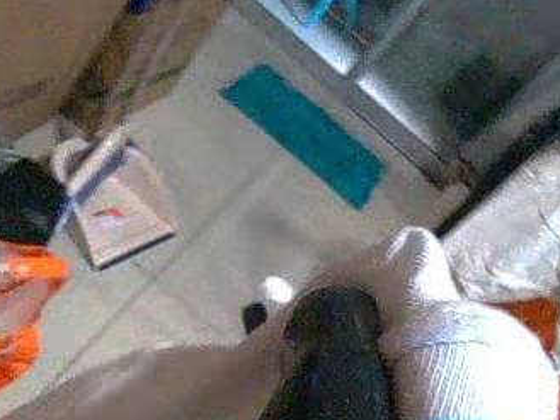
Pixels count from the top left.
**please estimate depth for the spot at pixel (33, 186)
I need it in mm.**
I'd say 1146 millimeters.

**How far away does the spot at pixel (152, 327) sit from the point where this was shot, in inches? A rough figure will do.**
Roughly 49 inches.

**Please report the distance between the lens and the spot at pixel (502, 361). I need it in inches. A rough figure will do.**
Estimated at 3 inches.

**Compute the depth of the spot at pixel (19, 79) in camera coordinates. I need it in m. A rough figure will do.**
Close to 1.12 meters.

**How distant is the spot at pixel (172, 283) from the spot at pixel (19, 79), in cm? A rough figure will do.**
About 45 centimeters apart.

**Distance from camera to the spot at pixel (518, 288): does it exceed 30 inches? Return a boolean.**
True

